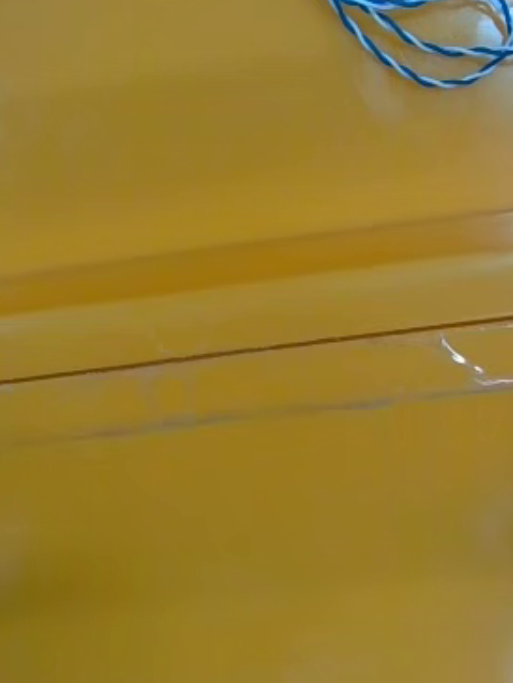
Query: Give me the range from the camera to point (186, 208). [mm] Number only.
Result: 228
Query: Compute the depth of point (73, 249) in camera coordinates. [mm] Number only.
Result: 229
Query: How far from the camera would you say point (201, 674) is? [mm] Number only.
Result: 256
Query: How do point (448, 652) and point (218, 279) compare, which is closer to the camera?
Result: point (218, 279)
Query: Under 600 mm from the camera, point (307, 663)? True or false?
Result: True.
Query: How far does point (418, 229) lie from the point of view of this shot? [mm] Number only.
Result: 227
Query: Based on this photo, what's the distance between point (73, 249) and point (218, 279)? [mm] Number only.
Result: 70
